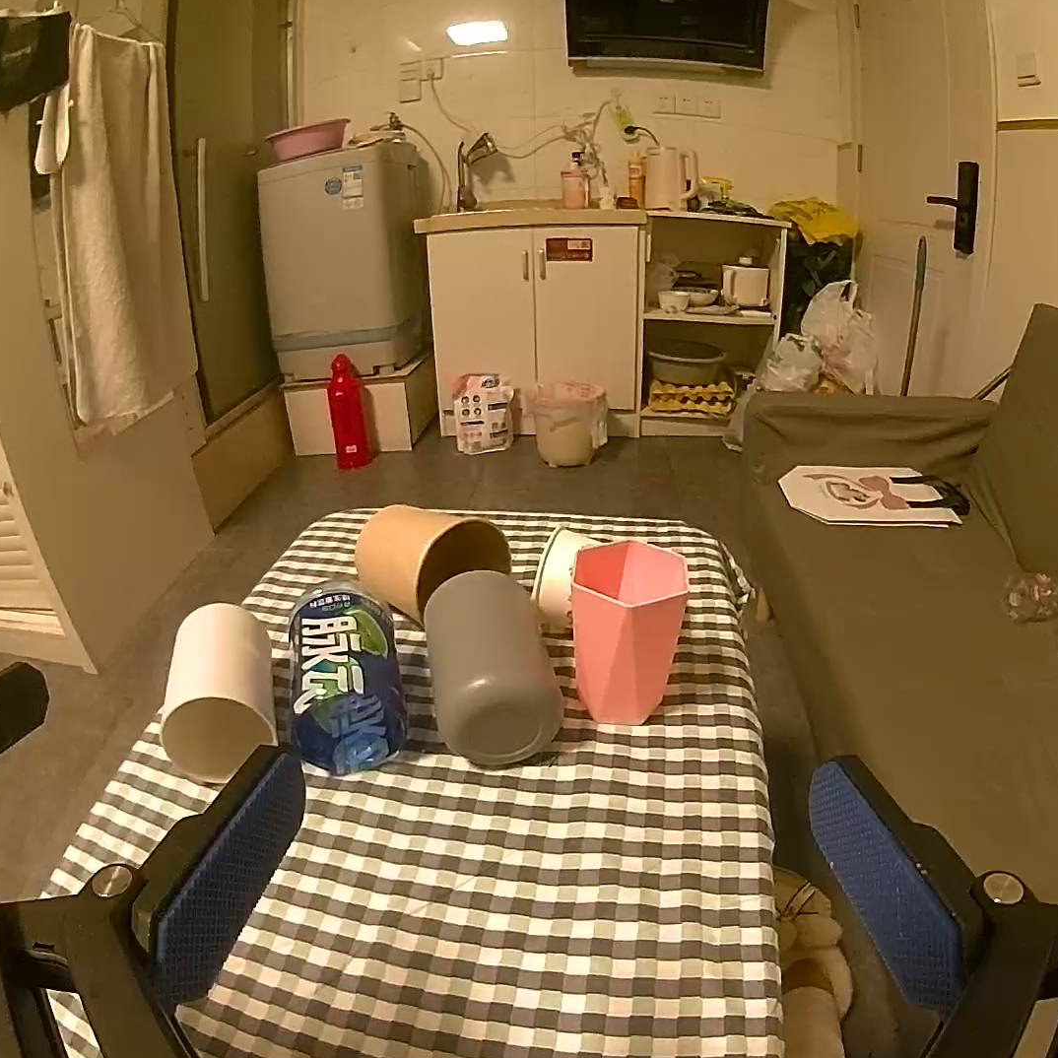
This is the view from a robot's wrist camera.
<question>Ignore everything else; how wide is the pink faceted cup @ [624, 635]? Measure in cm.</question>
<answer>About 5.7cm across.</answer>
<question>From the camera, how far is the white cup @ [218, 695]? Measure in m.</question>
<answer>Approximately 0.281m.</answer>
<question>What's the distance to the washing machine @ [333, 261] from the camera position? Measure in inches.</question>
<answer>About 66.1in from the camera.</answer>
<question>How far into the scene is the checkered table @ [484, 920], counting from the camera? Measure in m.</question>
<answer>Close to 0.251m.</answer>
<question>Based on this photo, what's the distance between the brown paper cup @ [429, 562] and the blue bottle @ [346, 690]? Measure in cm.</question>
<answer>Around 12.7cm.</answer>
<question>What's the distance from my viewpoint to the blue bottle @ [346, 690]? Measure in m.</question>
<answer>It's about 0.291m away.</answer>
